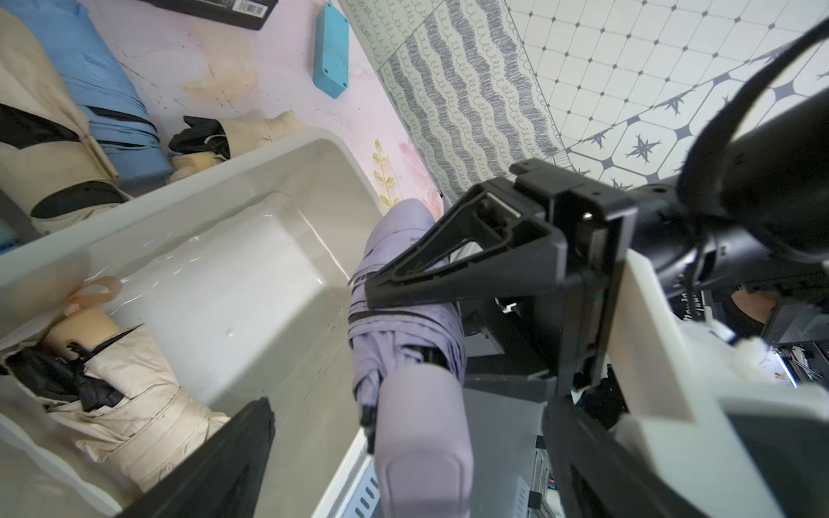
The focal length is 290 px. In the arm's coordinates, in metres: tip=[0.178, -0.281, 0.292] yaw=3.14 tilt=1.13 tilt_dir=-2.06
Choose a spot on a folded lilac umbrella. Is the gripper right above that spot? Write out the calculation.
Folded lilac umbrella: pixel (406, 341)
Where the gripper would land: (408, 416)
Error right in the image: about 0.004 m
Error up in the image: about 0.024 m
Image right, in the arm's axes = (cos(yaw), sin(yaw)) = (cos(3.14), sin(3.14)) = (-1.000, 0.002)
Image up, in the arm's axes = (-sin(yaw), cos(yaw)) = (-0.002, -1.000)
Move = error right * image right + error up * image up = 0.004 * (-1.000, 0.002) + 0.024 * (-0.002, -1.000) = (-0.004, -0.024) m
Target = tip + move = (0.178, -0.281) + (-0.004, -0.024) = (0.174, -0.305) m
Length of the move = sqrt((-0.004)^2 + (-0.024)^2) = 0.024 m
Lined up (within 0.02 m)? 0.024 >= 0.02, so no
